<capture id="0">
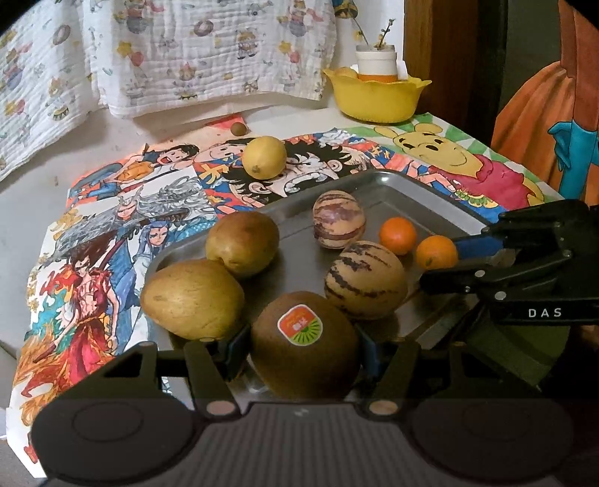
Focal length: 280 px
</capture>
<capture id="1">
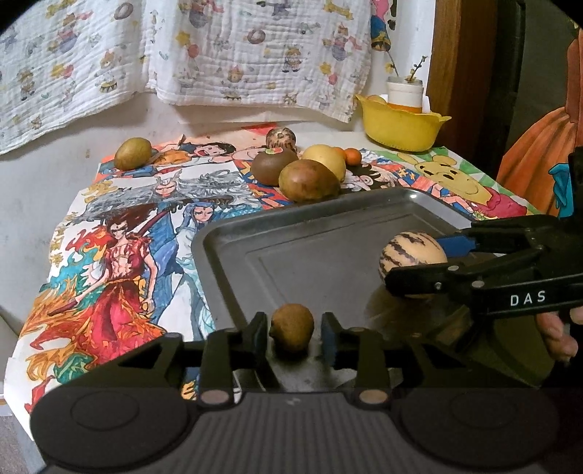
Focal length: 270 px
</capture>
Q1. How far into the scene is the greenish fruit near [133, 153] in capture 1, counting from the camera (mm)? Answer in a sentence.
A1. The range from the camera to the greenish fruit near [133, 153] in capture 1 is 370 millimetres.

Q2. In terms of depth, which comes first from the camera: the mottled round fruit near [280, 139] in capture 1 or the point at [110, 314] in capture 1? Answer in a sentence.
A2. Checking the mottled round fruit near [280, 139] in capture 1 against the point at [110, 314] in capture 1, the one with less depth is the point at [110, 314] in capture 1.

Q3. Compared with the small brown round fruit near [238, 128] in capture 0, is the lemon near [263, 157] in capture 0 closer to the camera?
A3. Yep

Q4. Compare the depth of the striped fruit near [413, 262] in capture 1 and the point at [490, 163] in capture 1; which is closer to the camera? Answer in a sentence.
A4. Of the striped fruit near [413, 262] in capture 1 and the point at [490, 163] in capture 1, nearest the camera position is the striped fruit near [413, 262] in capture 1.

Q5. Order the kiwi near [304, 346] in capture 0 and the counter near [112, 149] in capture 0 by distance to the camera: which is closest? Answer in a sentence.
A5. Between the kiwi near [304, 346] in capture 0 and the counter near [112, 149] in capture 0, the one closer to the camera is the kiwi.

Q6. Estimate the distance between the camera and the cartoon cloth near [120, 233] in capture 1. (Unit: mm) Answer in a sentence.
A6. The cartoon cloth near [120, 233] in capture 1 has a depth from the camera of 233 millimetres.

